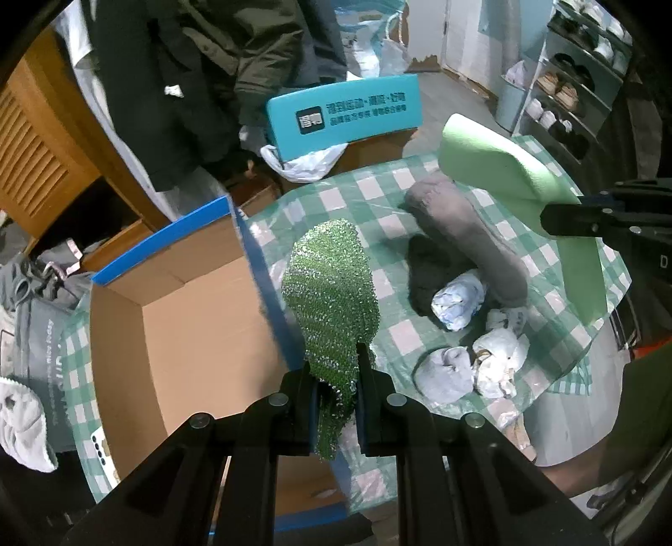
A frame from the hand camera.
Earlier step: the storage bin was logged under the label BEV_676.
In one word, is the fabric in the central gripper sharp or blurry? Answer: Sharp
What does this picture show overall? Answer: A gripper holds up a piece of fabric over a checked table with an open cardboard box and several rolled-up fabric items, in a cluttered room.
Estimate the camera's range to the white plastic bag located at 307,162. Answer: 47.3 centimeters.
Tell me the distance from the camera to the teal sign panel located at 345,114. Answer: 43.5 centimeters.
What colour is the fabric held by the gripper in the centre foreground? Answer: Sparkly green
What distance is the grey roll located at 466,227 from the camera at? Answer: 26.9 centimeters.
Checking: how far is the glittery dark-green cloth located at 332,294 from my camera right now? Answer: 10.6 centimeters.
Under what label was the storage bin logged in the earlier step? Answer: BEV_676
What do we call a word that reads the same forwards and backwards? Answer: It is called a palindrome.
